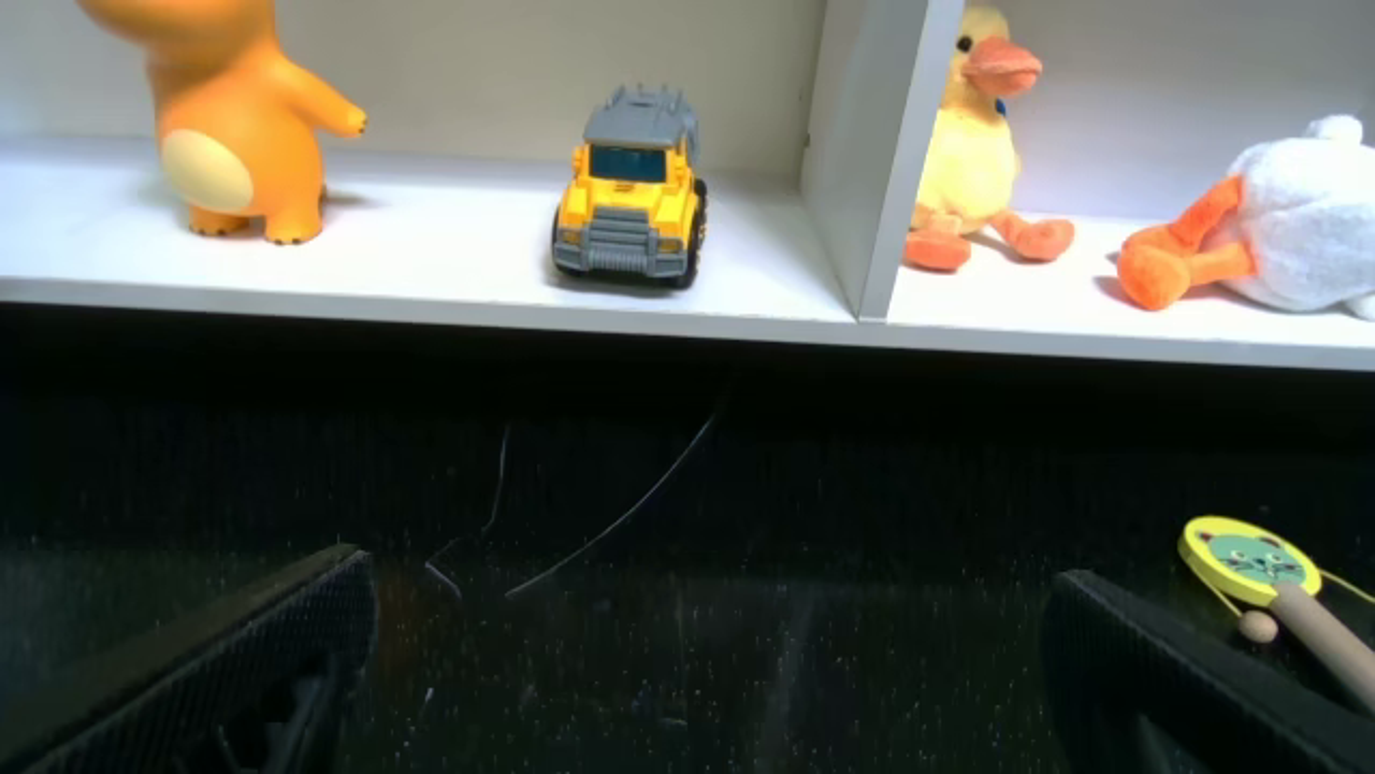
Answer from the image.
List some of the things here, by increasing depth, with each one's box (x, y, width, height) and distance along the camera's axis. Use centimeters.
1. yellow toy truck: [552, 86, 155, 202], 28.2 cm
2. orange dinosaur toy: [77, 0, 290, 245], 29.5 cm
3. white plush toy: [1117, 116, 258, 204], 30.0 cm
4. yellow duck plush: [904, 6, 170, 265], 34.3 cm

